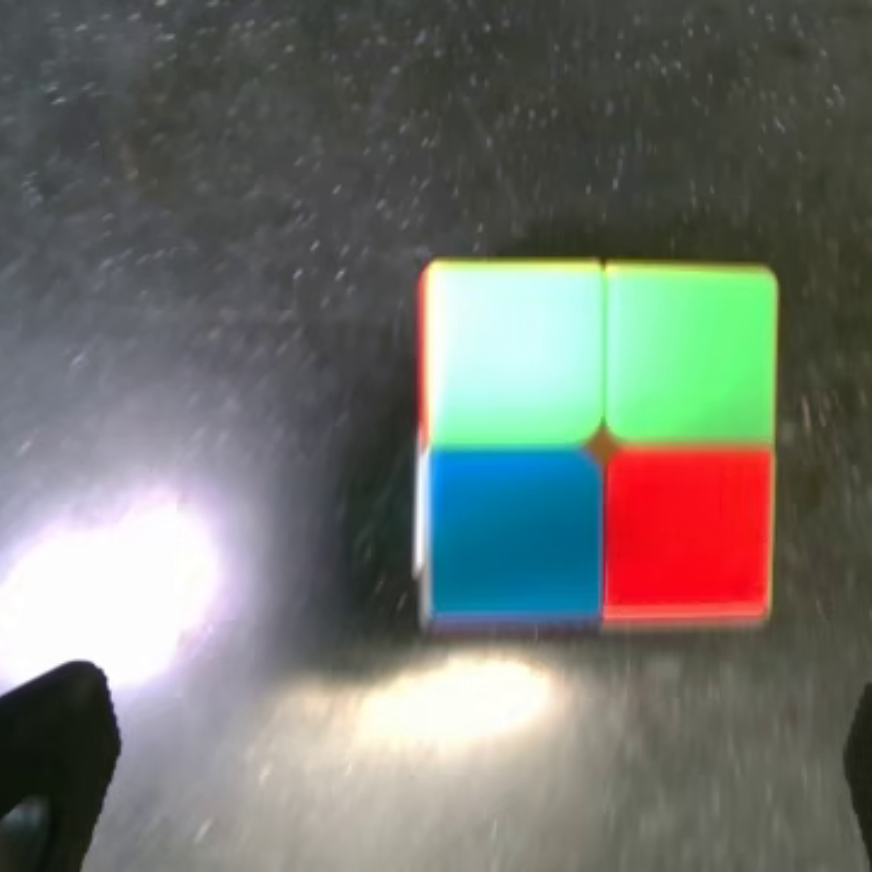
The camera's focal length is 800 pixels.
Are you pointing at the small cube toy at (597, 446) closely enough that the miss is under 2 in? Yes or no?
Yes.
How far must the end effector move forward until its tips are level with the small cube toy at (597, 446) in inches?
1.0 in in the pointing direction.
